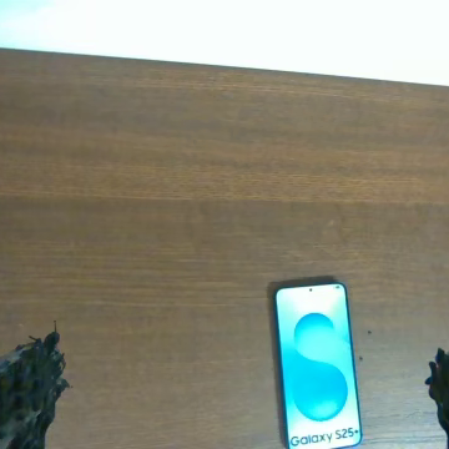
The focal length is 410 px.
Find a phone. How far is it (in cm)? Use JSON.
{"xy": [312, 317], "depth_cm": 40.3}
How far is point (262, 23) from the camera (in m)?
0.378
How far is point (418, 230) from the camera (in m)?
0.452
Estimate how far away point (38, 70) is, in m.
0.401
